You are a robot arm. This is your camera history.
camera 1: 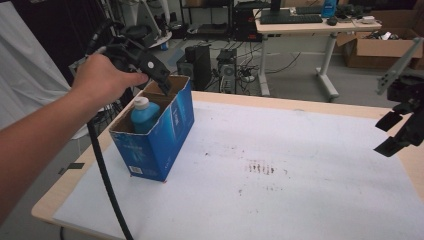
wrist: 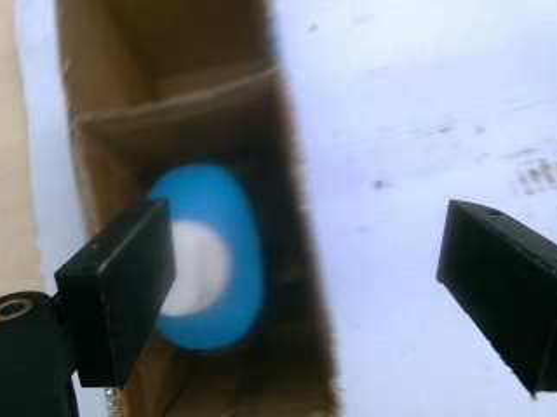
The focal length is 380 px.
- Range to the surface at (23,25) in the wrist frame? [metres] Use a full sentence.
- Along the camera's viewing axis, the surface at (23,25) in the wrist frame is 0.345 m out.
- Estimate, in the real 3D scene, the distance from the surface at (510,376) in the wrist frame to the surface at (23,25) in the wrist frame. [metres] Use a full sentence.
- The vector from the surface at (510,376) in the wrist frame to the surface at (23,25) in the wrist frame has a length of 0.533 m.
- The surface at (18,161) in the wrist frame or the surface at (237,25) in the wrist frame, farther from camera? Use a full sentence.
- Comparing the surface at (18,161) in the wrist frame with the surface at (237,25) in the wrist frame, the object at greater depth is the surface at (18,161) in the wrist frame.
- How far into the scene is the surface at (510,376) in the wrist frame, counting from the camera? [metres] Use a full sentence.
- The surface at (510,376) in the wrist frame appears at a camera distance of 0.312 m.
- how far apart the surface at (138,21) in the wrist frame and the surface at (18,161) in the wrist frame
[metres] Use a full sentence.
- From the surface at (138,21) in the wrist frame to the surface at (18,161) in the wrist frame it is 0.184 m.
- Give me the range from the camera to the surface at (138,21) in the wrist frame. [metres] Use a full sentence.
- Measured from the camera, the surface at (138,21) in the wrist frame is 0.254 m away.
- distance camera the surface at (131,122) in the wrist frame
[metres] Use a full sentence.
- The surface at (131,122) in the wrist frame is at a depth of 0.174 m.
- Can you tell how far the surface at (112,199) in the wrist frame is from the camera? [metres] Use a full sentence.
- The surface at (112,199) in the wrist frame has a depth from the camera of 0.185 m.
